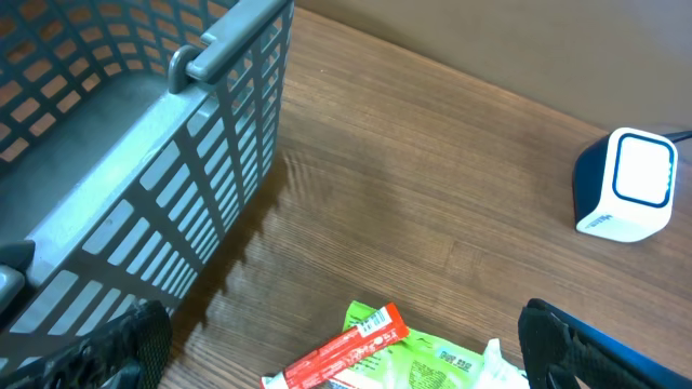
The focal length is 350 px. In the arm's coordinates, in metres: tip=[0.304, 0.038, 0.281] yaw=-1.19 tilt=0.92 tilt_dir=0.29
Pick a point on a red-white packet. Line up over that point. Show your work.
Red-white packet: pixel (381, 331)
Spot straight below the gripper: (309, 354)
Gap right in the picture ≈ 0.067 m
Gap up in the picture ≈ 0.022 m
Picture right, in the arm's axes = (cos(yaw), sin(yaw)) = (cos(-1.19), sin(-1.19)) = (0.372, -0.928)
Picture up, in the arm's axes = (-sin(yaw), cos(yaw)) = (0.928, 0.372)
Move = gap right · picture right + gap up · picture up = 0.067 · (0.372, -0.928) + 0.022 · (0.928, 0.372) = (0.045, -0.054) m
New position = tip + move = (0.304, 0.038) + (0.045, -0.054) = (0.349, -0.016) m
Length of the move = √(0.045² + (-0.054)²) = 0.070 m
Lined up before moving (within 0.02 m)? 0.070 ≥ 0.02, so no
